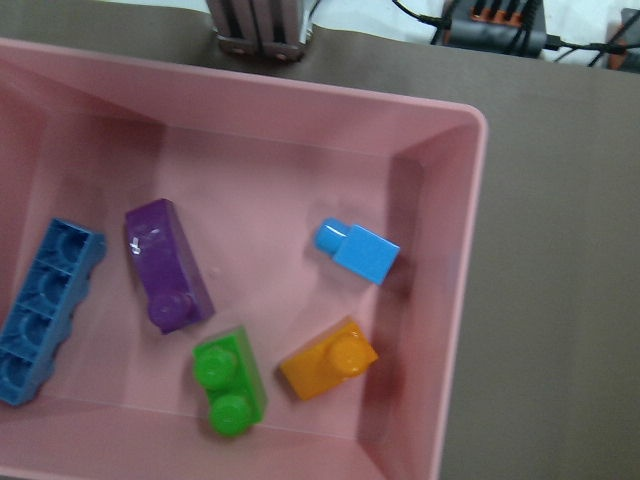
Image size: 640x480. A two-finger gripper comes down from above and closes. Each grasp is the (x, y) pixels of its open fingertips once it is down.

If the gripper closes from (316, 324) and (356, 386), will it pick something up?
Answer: Yes

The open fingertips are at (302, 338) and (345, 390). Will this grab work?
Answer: Yes

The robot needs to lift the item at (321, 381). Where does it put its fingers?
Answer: [[306, 329], [349, 393]]

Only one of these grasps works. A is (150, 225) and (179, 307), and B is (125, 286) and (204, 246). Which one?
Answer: B

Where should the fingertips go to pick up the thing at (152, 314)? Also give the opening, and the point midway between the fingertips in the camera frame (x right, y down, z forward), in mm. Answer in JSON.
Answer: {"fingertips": [[127, 280], [199, 250]], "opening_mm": 56, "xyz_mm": [-113, 19, 332]}

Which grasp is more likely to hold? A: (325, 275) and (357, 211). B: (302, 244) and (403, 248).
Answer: A

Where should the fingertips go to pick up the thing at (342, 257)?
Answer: [[334, 279], [368, 218]]

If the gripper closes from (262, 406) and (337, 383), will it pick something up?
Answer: No

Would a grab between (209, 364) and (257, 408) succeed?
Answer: No

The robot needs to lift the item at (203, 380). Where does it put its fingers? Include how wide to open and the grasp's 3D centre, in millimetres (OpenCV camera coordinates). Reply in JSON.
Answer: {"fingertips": [[193, 391], [267, 366]], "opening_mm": 55, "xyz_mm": [-64, 100, 329]}

